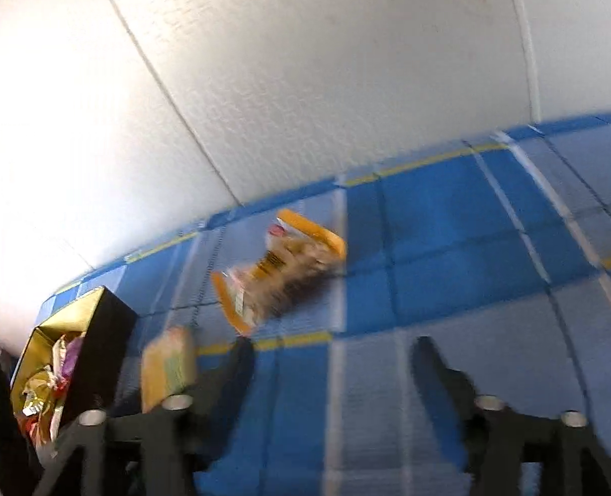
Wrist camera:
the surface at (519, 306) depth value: 14.4 centimetres
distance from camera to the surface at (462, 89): 27.5 centimetres
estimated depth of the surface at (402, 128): 32.0 centimetres
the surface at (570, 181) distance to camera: 17.9 centimetres
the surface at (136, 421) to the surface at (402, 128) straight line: 34.9 centimetres
